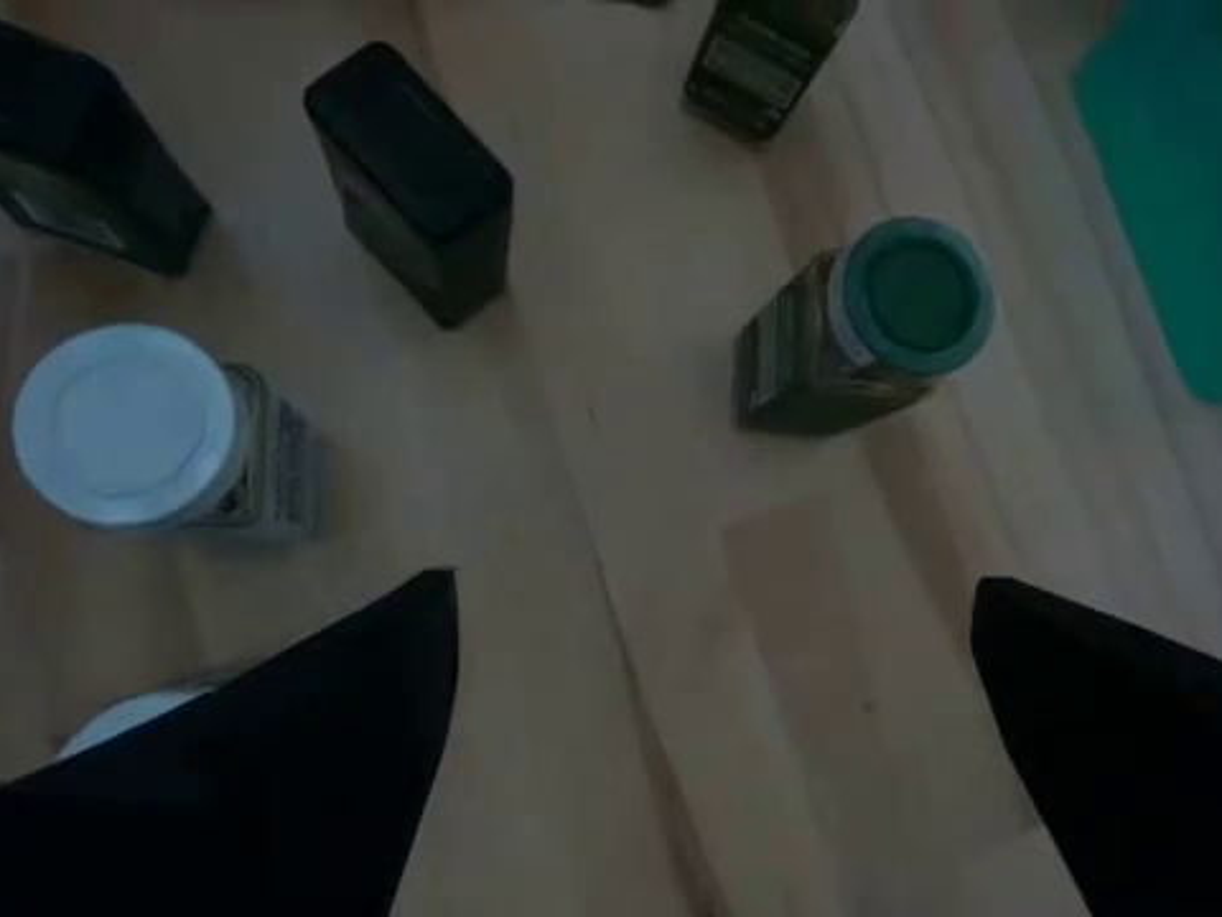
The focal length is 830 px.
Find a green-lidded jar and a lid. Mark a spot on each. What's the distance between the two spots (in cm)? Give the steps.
Green-lidded jar: at (877, 322), depth ≈ 22.0 cm
Lid: at (128, 411), depth ≈ 17.9 cm
Offset in the image plane ≈ 17.6 cm
Depth offset = 22.0 − 17.9 = 4.1 cm
Distance = √(offset in the image plane² + depth offset²) = √(17.6² + 4.1²) = 18.1 cm
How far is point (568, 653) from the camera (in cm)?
29.6
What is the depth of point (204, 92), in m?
0.297
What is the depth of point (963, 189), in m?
0.357
